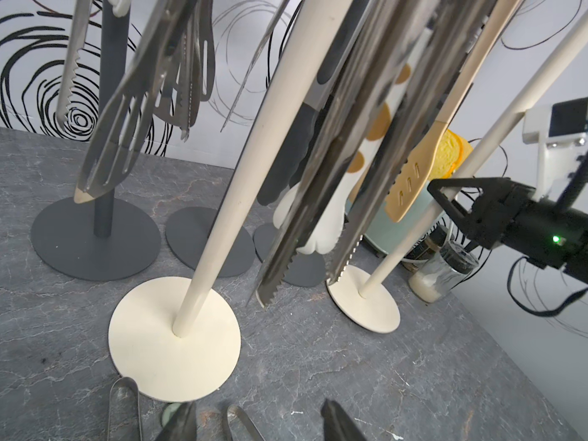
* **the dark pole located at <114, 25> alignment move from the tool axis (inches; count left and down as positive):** (+4.2, -5.4)
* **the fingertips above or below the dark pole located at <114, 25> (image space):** below
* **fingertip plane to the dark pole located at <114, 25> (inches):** 7.8
